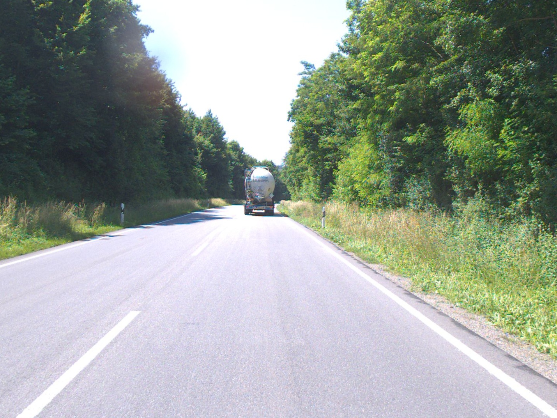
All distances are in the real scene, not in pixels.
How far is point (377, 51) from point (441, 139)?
13.6 feet

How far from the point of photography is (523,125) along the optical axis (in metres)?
15.7

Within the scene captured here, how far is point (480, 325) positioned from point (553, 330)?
879mm

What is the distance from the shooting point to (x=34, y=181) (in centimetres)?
3207

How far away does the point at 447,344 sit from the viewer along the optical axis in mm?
6749

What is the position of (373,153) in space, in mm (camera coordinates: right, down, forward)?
(5256, -2940, 34840)

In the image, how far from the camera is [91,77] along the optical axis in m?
39.1

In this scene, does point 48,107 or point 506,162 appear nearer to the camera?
point 506,162

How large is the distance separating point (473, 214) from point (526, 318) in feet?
43.7

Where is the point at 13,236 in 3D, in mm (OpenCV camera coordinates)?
(-7611, 750, 18030)

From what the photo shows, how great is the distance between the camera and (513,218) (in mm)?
17404

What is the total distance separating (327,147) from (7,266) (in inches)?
1688

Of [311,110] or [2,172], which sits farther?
[311,110]

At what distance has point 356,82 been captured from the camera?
1184 inches

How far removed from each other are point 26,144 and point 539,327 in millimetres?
33887

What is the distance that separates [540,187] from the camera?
16.2 meters

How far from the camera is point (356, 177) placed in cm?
3988

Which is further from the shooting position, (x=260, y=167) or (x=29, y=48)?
(x=260, y=167)

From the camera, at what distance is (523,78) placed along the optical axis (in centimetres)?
1706

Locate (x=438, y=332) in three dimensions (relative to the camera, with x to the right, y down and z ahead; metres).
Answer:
(1.84, 1.35, 7.29)

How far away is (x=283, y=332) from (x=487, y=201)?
589 inches

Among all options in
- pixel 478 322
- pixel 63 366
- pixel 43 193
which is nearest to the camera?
pixel 63 366

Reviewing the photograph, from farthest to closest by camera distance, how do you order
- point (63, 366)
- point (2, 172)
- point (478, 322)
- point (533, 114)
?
point (2, 172), point (533, 114), point (478, 322), point (63, 366)
